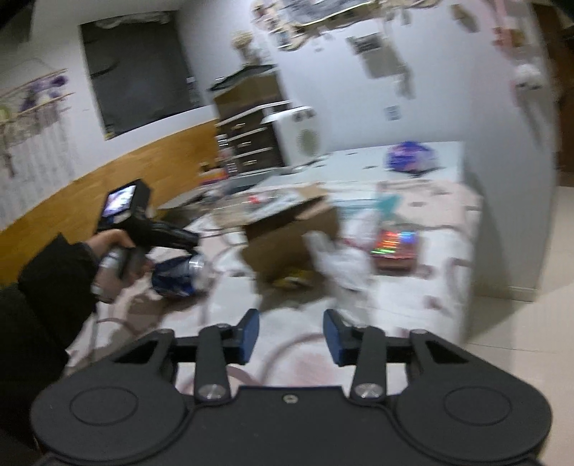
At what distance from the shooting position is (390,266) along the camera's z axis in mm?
299

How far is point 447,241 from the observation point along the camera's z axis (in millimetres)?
321

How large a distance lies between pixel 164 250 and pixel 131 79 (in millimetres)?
1164

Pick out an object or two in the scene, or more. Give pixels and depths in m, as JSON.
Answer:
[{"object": "box", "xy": [292, 235], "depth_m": 0.311}]

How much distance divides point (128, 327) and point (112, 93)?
130.6 centimetres

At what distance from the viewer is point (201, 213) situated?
3.589 feet

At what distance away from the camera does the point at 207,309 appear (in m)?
0.36

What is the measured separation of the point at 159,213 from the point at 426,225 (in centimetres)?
125.4

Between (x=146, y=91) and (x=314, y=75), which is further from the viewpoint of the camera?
(x=146, y=91)

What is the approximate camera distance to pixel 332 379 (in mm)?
207

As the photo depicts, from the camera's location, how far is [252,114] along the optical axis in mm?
1047

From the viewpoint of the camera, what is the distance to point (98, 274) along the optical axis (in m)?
0.30

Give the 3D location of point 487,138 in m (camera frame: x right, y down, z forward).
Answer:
(0.715, -0.411, 0.732)

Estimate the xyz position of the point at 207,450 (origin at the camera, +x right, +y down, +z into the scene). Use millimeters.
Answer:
(-16, 37, 37)

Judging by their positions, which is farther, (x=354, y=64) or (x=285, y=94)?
(x=285, y=94)

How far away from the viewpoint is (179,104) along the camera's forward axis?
1325mm

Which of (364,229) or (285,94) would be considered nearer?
(364,229)

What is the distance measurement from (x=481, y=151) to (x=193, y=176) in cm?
140.2
